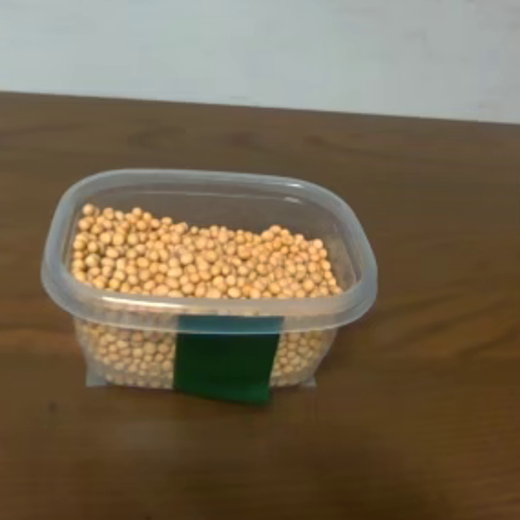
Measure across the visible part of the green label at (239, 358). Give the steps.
Physical size ≈ 4.6 cm
Endpoints: (178, 353), (274, 361)
Size in the image = √((274 − 178)² + (361 − 353)²) = 96 px
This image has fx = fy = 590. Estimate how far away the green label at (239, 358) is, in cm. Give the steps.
Depth = focal length × physical size ÷ size in the image = 590 × 4.6 ÷ 96 = 28.3 cm
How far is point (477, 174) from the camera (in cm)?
55.7
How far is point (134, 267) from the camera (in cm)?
29.3
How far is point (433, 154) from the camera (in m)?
0.581
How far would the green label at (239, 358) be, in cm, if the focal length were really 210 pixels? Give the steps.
Depth = focal length × physical size ÷ size in the image = 210 × 4.6 ÷ 96 = 10.1 cm
